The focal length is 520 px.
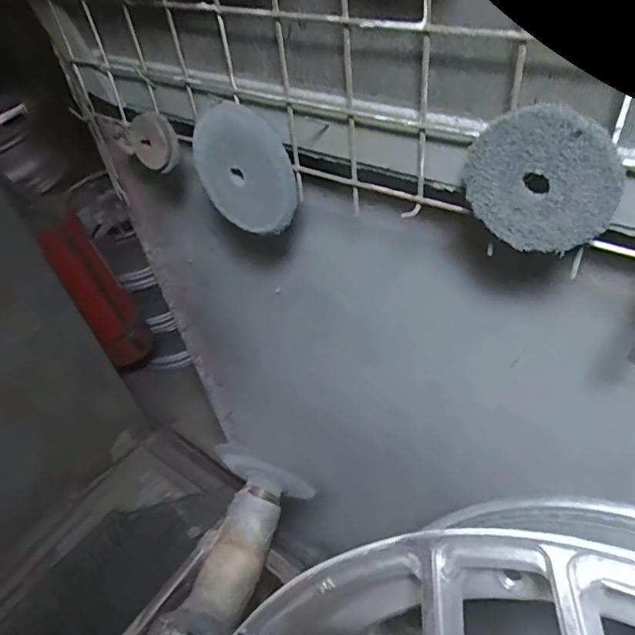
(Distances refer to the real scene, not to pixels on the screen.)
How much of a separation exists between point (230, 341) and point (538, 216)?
584 mm

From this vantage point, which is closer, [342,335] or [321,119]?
[321,119]

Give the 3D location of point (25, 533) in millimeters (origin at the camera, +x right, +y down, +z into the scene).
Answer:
(-753, 557, 1346)

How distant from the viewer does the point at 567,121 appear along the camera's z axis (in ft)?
0.872

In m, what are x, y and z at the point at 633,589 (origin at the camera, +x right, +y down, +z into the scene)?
(0.159, 0.136, 0.262)

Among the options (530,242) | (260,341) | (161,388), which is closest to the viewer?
(530,242)

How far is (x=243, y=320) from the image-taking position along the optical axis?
0.741 metres

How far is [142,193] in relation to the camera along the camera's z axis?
2.158ft

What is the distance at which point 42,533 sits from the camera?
1.375m

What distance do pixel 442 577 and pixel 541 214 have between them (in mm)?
220

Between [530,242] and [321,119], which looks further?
[321,119]

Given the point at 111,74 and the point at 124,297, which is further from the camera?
the point at 124,297

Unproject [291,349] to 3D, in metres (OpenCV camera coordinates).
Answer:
(-0.035, 0.044, 0.714)

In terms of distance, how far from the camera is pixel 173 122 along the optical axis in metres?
0.486

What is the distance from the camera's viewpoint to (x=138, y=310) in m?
1.521

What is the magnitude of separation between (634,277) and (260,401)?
24.99 inches

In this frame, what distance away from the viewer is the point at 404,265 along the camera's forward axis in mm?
497

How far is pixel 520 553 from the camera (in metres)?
0.290

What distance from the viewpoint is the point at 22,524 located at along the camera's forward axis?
52.88 inches

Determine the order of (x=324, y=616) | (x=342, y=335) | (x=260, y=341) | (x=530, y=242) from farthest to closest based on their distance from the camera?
1. (x=260, y=341)
2. (x=342, y=335)
3. (x=324, y=616)
4. (x=530, y=242)

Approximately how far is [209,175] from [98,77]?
16.9 centimetres

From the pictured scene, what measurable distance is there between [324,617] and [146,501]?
3.900 feet

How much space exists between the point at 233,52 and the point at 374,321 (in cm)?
31.2
